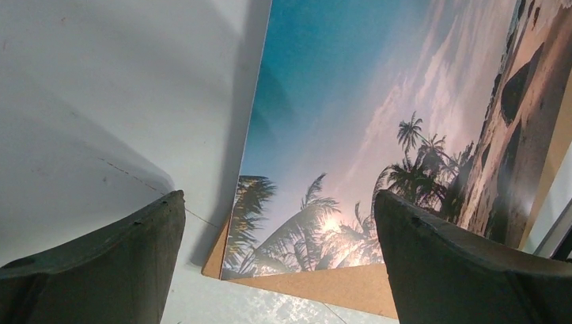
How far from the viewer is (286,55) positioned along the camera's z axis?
0.16m

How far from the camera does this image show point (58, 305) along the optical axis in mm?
66

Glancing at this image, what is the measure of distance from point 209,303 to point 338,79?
132 mm

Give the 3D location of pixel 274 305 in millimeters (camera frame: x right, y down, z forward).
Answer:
(-7, 81, 195)

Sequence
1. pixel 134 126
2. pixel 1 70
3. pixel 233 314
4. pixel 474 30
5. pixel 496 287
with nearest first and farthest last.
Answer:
pixel 496 287 < pixel 1 70 < pixel 134 126 < pixel 233 314 < pixel 474 30

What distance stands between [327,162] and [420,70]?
84 millimetres

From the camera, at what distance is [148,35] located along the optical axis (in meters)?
0.13

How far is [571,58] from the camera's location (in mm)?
296

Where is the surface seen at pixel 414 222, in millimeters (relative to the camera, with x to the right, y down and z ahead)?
(39, 19, 106)

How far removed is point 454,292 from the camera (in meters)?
0.08

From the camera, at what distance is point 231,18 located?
5.72 inches

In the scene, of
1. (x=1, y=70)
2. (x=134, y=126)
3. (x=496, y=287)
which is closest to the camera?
(x=496, y=287)

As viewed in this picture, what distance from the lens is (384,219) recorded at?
0.14 m

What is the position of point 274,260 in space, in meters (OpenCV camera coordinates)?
(-0.006, 0.053, 0.186)

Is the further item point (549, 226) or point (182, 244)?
point (549, 226)

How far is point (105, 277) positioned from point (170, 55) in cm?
8.9

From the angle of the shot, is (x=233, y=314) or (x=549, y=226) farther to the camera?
(x=549, y=226)

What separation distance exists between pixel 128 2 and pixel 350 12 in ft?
0.34

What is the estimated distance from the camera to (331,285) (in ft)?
0.70

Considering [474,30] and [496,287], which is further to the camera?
[474,30]

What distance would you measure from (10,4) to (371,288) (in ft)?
0.78

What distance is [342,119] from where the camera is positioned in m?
0.19

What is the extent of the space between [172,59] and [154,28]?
0.01 m
